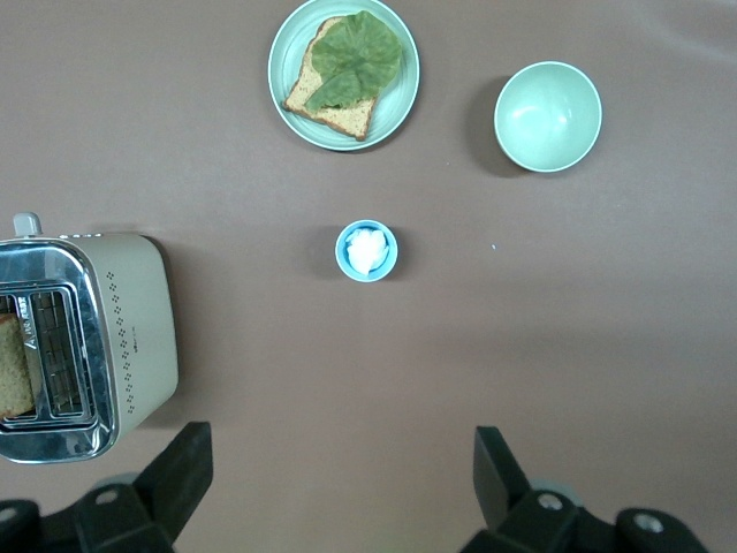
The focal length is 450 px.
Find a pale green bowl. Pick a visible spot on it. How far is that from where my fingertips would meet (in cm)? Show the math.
Where the fingertips would meet: pixel (344, 450), depth ≈ 16.4 cm
Pale green bowl: pixel (549, 116), depth ≈ 60.0 cm
Forward = object depth - fingertip depth = 60.0 - 16.4 = 43.6 cm
Right of the fingertips ≈ 25.1 cm
Down from the fingertips ≈ -28.5 cm
Total distance = √(forward² + right² + down²) = √(43.6² + 25.1² + (-28.5)²) = 57.8 cm
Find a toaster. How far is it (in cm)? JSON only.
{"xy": [133, 335], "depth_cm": 53.5}
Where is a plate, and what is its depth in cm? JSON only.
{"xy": [396, 104], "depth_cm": 60.4}
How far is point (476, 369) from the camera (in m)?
0.660
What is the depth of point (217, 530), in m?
0.701
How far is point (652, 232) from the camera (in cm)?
63.0
